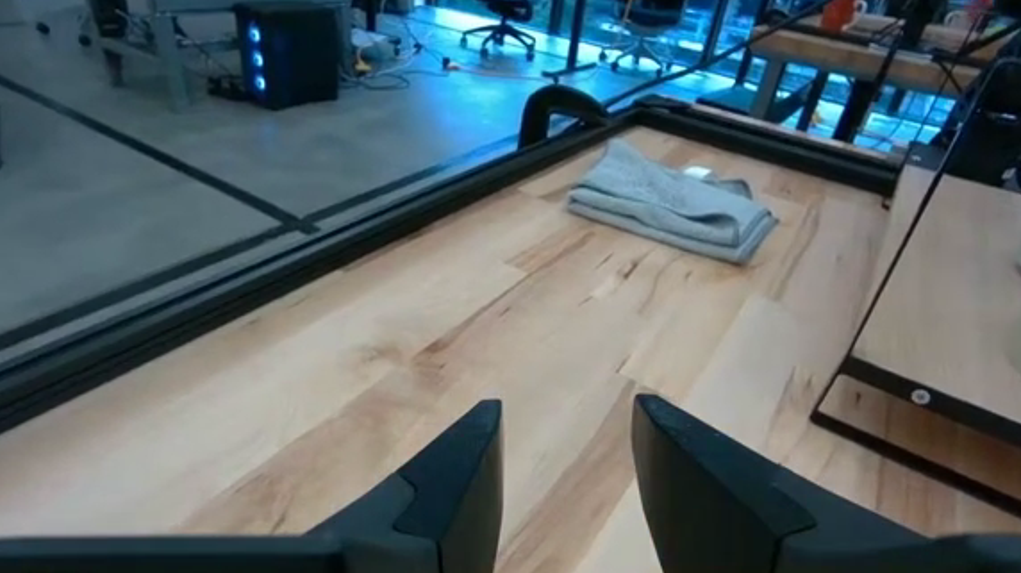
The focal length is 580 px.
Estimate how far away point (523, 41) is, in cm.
494.6
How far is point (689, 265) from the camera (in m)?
0.441
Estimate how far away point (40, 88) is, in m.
3.053
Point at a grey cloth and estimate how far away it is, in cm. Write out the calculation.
Location: (639, 197)
Edges: (589, 173), (763, 238)
Span in pixels = √((763 − 589)² + (238 − 173)²) = 186 px
Real span ≈ 15.7 cm
Depth = focal length × real span ÷ span in pixels = 580 × 15.7 ÷ 186 = 49.0 cm
